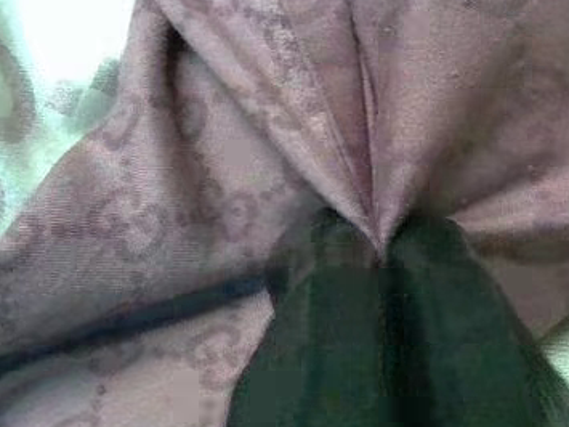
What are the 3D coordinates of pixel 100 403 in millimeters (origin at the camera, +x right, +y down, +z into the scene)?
(-28, 29, 101)

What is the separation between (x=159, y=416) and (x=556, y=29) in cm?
8.6

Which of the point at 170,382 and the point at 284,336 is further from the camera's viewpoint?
the point at 170,382

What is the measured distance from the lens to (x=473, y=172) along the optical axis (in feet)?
0.32

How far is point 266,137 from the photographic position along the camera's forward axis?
0.10m

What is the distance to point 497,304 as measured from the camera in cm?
6.7

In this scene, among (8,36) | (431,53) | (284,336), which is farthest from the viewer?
(8,36)

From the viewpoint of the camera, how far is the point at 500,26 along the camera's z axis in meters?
0.10

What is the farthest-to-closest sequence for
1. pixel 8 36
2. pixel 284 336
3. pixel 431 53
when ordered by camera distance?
pixel 8 36 → pixel 431 53 → pixel 284 336

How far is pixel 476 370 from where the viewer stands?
0.06 meters

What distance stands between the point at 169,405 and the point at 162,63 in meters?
0.05

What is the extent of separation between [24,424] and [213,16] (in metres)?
0.07

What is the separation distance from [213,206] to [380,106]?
0.03 meters

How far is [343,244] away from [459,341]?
0.02 meters

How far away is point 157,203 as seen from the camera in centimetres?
9.9

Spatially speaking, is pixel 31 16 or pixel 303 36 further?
pixel 31 16

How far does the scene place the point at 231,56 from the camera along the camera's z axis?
0.332 feet

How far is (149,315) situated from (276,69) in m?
0.04

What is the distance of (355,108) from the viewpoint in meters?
0.10

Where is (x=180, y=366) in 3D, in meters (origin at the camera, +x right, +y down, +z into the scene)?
(-0.016, 0.023, 0.100)

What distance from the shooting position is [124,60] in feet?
0.36

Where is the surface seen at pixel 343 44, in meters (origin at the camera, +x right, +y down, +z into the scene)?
(0.009, -0.025, 0.098)

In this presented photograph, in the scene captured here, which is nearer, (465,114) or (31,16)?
(465,114)
